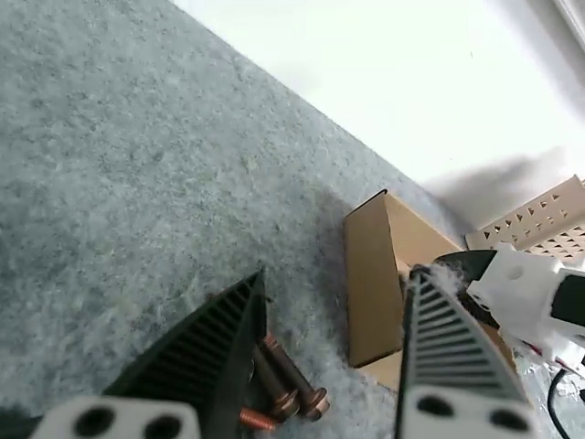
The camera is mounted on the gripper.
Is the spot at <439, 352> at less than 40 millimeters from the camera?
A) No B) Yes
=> A)
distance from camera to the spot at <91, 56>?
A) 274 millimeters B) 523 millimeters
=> A)
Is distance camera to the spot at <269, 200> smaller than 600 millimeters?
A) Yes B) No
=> A)
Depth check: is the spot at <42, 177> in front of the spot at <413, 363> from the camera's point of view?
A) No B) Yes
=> A)
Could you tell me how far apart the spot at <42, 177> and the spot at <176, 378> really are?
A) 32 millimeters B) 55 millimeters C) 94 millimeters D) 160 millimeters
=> D)
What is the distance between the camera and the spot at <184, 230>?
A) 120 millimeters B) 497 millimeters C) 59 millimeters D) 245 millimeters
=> D)
